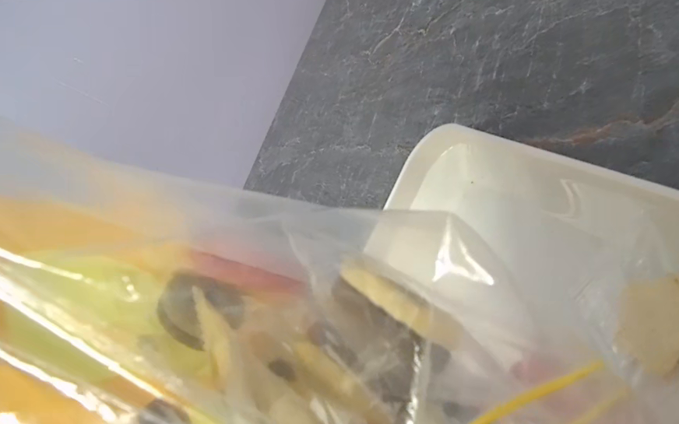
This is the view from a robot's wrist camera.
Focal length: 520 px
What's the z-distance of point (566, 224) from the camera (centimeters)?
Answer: 20.5 centimeters.
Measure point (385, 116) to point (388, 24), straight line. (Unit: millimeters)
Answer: 97 millimeters.
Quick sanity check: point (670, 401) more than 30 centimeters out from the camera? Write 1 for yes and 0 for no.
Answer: 0
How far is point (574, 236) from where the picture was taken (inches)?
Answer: 7.8 inches.
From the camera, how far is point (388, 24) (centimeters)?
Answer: 44.7 centimeters.
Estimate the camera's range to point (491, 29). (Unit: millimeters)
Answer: 318 millimeters.
